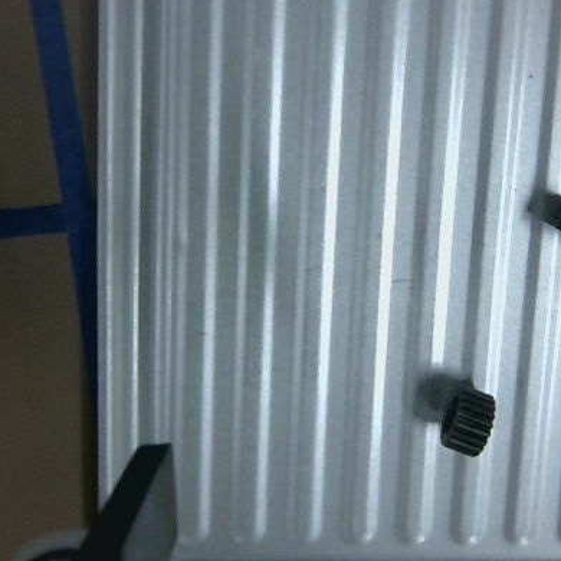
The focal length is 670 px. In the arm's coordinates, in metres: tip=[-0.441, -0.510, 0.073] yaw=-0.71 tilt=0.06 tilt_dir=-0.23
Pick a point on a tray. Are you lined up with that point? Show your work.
Tray: at (360, 65)
Where the gripper would land: (346, 360)
Gap right in the image ≈ 0.006 m
Gap up in the image ≈ 0.102 m
Image right, in the arm's axes = (cos(yaw), sin(yaw)) = (cos(-0.71), sin(-0.71)) = (0.758, -0.652)
Image up, in the arm's axes = (-sin(yaw), cos(yaw)) = (0.652, 0.758)
Move = gap right · image right + gap up · image up = 0.006 · (0.758, -0.652) + 0.102 · (0.652, 0.758) = (0.071, 0.073) m
New position = tip + move = (-0.441, -0.510) + (0.071, 0.073) = (-0.370, -0.437) m
Length of the move = √(0.071² + 0.073²) = 0.102 m
Lined up (within 0.02 m)? 0.102 ≥ 0.02, so no
